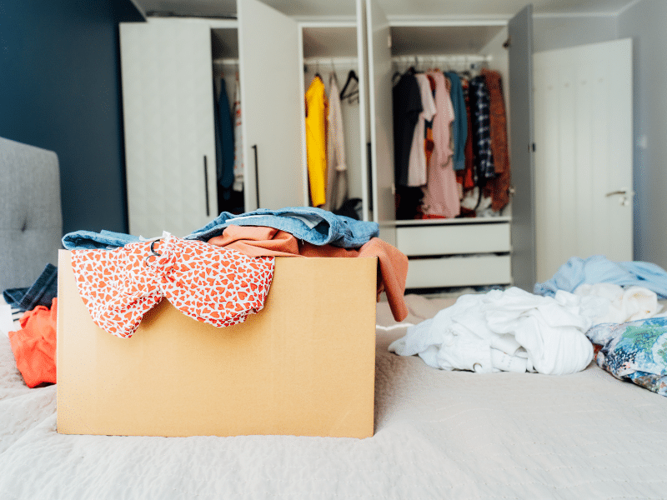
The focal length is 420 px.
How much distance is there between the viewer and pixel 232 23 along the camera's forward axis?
2516 millimetres

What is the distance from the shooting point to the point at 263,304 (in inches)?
26.5

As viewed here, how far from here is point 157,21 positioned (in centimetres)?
244

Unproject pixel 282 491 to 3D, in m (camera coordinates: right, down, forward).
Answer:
(-0.07, 0.31, 0.53)

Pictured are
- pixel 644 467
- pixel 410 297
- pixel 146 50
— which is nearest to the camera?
pixel 644 467

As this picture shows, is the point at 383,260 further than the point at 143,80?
No

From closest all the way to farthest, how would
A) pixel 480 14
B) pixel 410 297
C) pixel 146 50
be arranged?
pixel 410 297, pixel 146 50, pixel 480 14

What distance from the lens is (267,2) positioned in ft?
8.82

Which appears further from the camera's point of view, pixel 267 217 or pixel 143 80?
pixel 143 80

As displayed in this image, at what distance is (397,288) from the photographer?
78 cm

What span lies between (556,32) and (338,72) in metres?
1.67

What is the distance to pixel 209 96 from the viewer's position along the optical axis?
2.51 metres

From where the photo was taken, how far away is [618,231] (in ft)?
9.50

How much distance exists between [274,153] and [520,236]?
1683mm

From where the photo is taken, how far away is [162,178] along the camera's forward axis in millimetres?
2523

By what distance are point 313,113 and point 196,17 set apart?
883mm

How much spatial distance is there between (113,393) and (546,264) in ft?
9.77

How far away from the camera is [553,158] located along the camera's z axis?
300 cm

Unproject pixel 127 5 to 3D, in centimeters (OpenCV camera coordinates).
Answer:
(-127, -151, 257)

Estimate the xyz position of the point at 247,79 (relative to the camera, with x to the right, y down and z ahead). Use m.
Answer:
(-0.47, -0.92, 2.25)

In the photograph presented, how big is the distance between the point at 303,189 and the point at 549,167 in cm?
178

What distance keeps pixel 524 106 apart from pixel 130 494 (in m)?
2.85

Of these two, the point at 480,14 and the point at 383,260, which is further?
the point at 480,14
